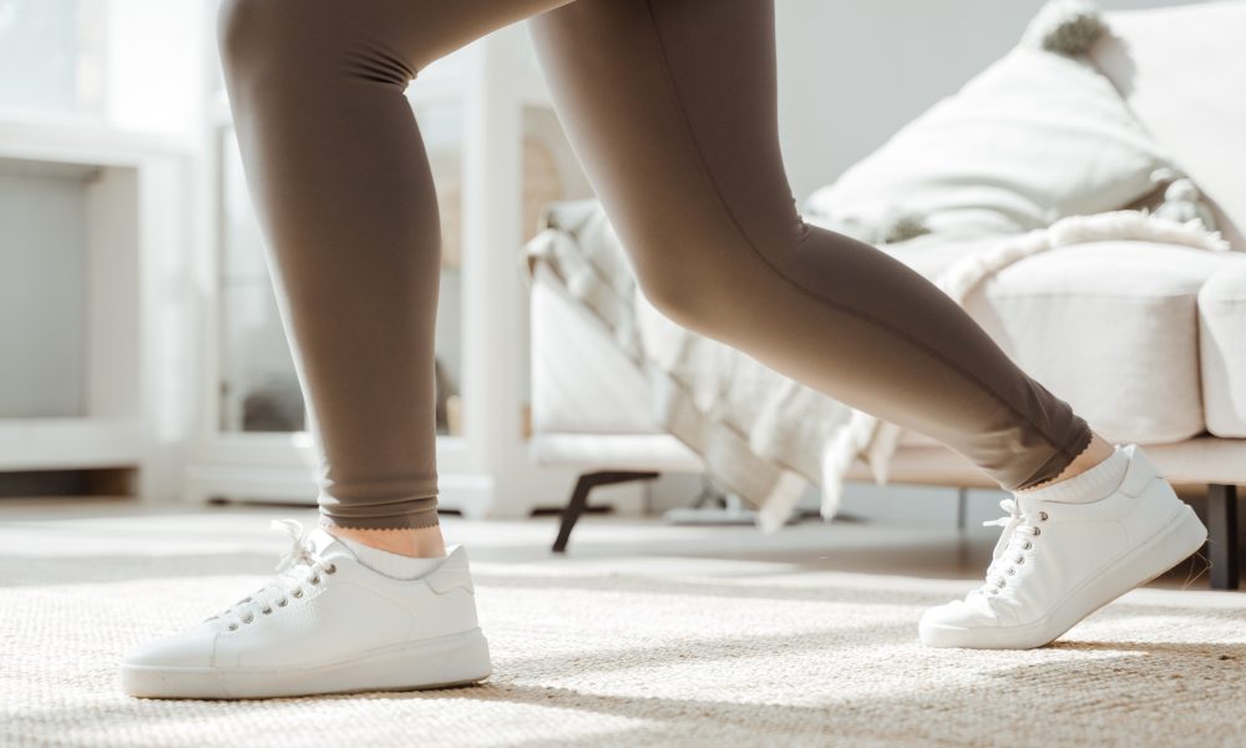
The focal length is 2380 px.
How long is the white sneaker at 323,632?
0.25 meters.
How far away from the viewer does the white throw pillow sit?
3.17 meters.
